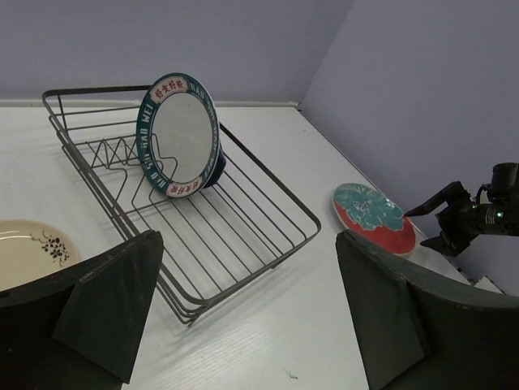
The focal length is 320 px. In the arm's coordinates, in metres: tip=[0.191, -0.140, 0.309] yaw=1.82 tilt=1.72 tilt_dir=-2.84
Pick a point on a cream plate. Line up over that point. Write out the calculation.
Cream plate: at (36, 249)
Spot straight below the gripper: below the image
Error right in the image ≈ -0.193 m
Error up in the image ≈ 0.159 m
Image right, in the arm's axes = (cos(yaw), sin(yaw)) = (cos(1.82), sin(1.82)) = (-0.247, 0.969)
Image up, in the arm's axes = (-sin(yaw), cos(yaw)) = (-0.969, -0.247)
Move = error right × image right + error up × image up = -0.193 × (-0.247, 0.969) + 0.159 × (-0.969, -0.247) = (-0.106, -0.226) m
Goal = tip + move = (0.191, -0.140) + (-0.106, -0.226) = (0.085, -0.366) m
Length of the move = √((-0.106)² + (-0.226)²) = 0.250 m
Lined up before moving (within 0.02 m)? 0.250 ≥ 0.02, so no
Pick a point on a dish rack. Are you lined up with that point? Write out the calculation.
Dish rack: at (231, 231)
Spot straight below the gripper: below the image
Error right in the image ≈ 0.064 m
Error up in the image ≈ 0.276 m
Image right, in the arm's axes = (cos(yaw), sin(yaw)) = (cos(1.82), sin(1.82)) = (-0.247, 0.969)
Image up, in the arm's axes = (-sin(yaw), cos(yaw)) = (-0.969, -0.247)
Move = error right × image right + error up × image up = 0.064 × (-0.247, 0.969) + 0.276 × (-0.969, -0.247) = (-0.283, -0.006) m
Goal = tip + move = (0.191, -0.140) + (-0.283, -0.006) = (-0.092, -0.146) m
Length of the move = √((-0.283)² + (-0.006)²) = 0.283 m
Lined up (within 0.02 m)? 0.283 ≥ 0.02, so no
